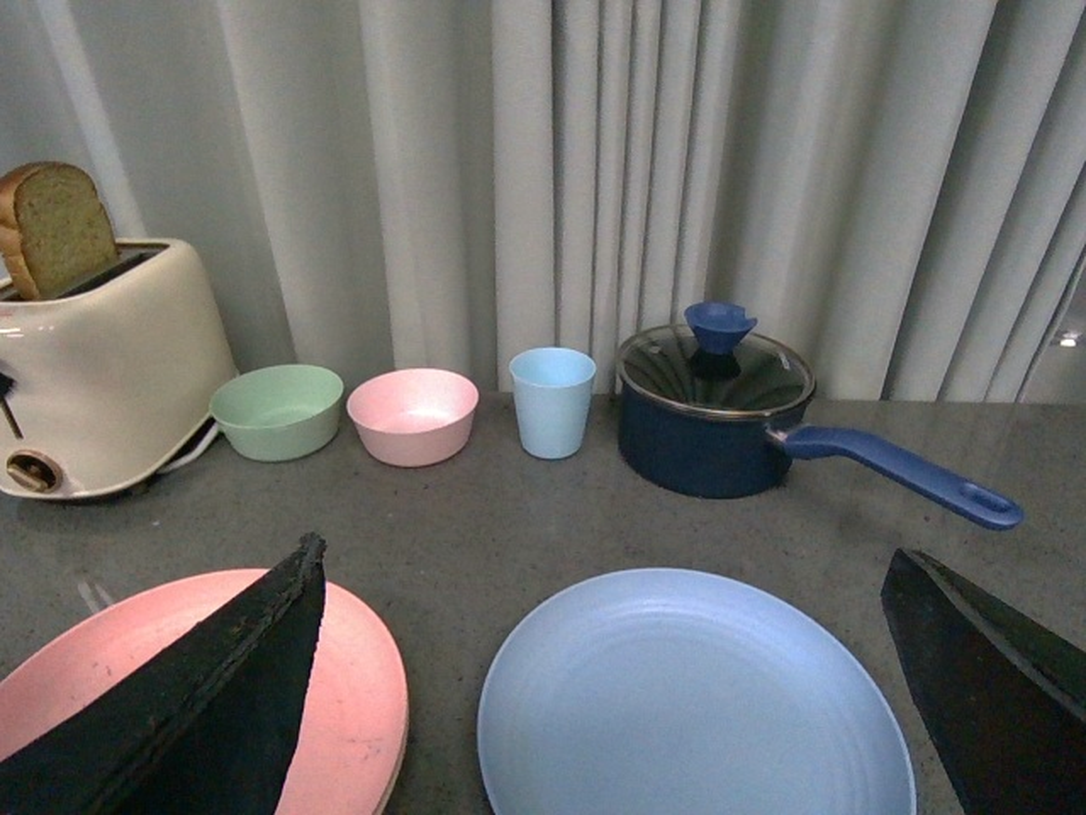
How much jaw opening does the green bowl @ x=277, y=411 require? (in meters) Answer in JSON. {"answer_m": 0.113}
